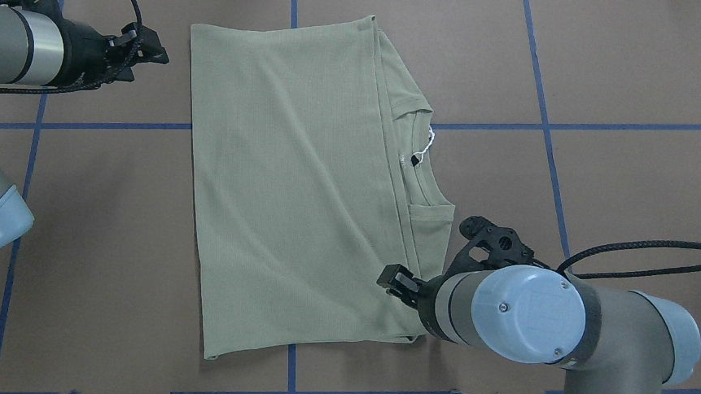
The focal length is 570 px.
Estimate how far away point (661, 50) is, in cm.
95.3
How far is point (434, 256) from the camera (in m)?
0.82
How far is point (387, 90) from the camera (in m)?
0.92
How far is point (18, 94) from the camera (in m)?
0.91
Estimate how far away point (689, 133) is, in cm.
90.0
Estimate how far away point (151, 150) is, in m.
0.89
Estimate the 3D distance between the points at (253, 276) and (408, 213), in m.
0.25
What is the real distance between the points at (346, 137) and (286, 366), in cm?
35.4
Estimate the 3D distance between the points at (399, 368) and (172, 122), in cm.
50.2
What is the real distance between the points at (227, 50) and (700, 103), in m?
0.77
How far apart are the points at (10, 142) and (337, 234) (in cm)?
53.0
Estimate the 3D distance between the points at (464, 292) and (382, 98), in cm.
45.4
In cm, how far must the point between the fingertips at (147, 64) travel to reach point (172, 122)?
14.0
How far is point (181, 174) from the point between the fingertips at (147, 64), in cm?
17.4
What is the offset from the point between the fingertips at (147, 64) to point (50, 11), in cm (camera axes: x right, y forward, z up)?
-5.2, -17.6, 1.5
